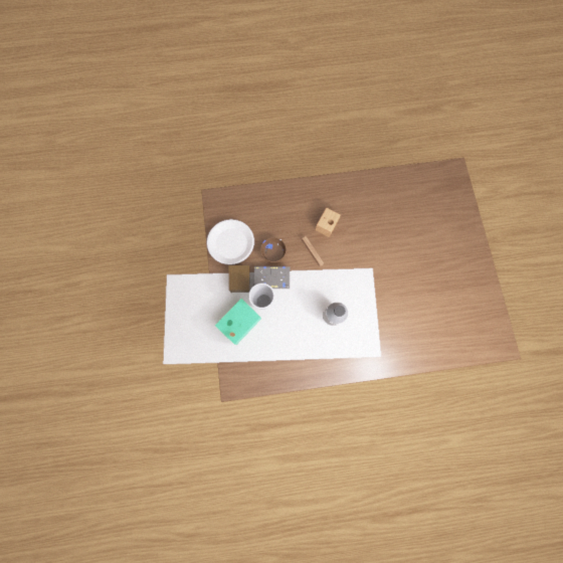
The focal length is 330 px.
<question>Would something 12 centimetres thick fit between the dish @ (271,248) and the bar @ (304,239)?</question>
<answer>no</answer>
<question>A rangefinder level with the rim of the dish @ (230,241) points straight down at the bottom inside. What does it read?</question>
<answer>~2 centimetres</answer>
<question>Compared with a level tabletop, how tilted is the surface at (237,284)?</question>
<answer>~0 degrees</answer>
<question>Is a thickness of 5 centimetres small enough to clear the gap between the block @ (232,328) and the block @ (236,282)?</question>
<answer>no</answer>
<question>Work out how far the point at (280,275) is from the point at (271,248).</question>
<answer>~11 centimetres</answer>
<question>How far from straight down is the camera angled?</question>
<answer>~12 degrees</answer>
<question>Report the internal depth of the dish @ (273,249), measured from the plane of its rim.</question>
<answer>~3 centimetres</answer>
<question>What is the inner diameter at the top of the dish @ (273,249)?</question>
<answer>~8 centimetres</answer>
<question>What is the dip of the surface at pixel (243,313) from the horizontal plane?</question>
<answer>~0 degrees</answer>
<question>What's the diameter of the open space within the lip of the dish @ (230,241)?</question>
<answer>~14 centimetres</answer>
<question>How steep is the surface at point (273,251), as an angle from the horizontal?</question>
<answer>~0 degrees</answer>
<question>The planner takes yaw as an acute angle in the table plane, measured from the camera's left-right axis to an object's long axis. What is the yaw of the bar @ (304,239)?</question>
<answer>~58 degrees</answer>
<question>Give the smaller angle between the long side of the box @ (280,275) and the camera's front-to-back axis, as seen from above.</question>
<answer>~89 degrees</answer>
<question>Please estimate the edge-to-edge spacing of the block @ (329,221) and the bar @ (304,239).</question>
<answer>~4 centimetres</answer>
